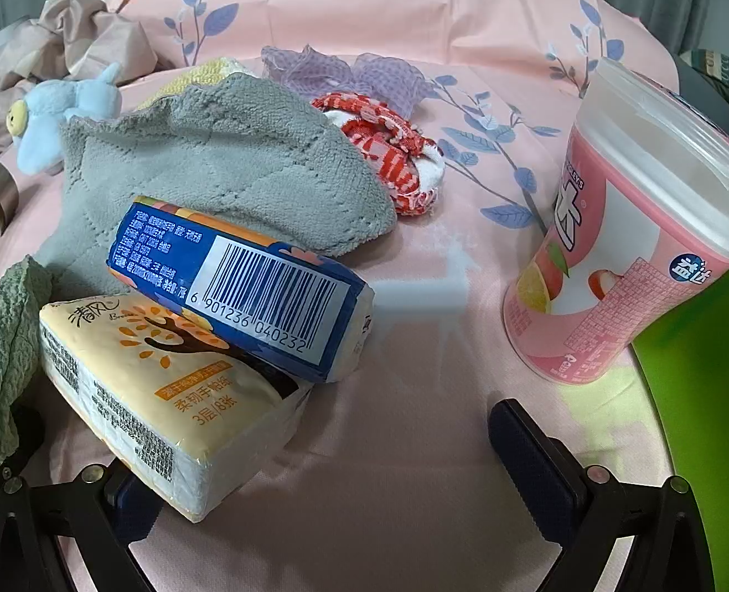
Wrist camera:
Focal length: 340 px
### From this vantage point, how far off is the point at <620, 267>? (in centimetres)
7.1 cm

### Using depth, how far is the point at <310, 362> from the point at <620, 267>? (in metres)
0.081 m

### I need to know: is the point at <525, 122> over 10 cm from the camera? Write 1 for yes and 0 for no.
1

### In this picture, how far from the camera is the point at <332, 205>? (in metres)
0.108 m

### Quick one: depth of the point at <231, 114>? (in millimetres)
95 mm

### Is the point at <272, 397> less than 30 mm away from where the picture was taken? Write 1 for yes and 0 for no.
0

